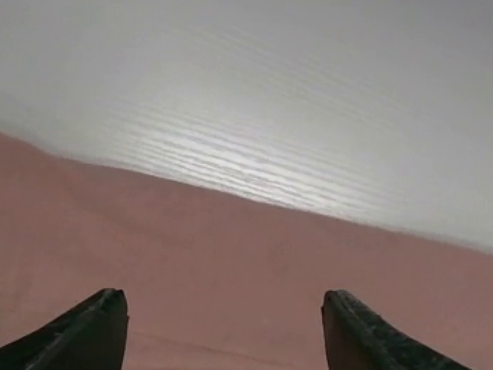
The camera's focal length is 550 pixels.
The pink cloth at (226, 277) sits 6.6 inches from the gripper's fingertips.
